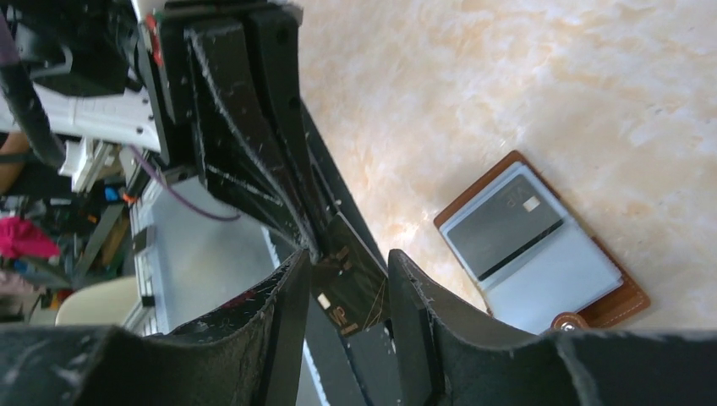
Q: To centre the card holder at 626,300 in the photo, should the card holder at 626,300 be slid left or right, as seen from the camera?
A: Left.
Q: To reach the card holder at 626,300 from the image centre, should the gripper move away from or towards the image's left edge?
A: Away from.
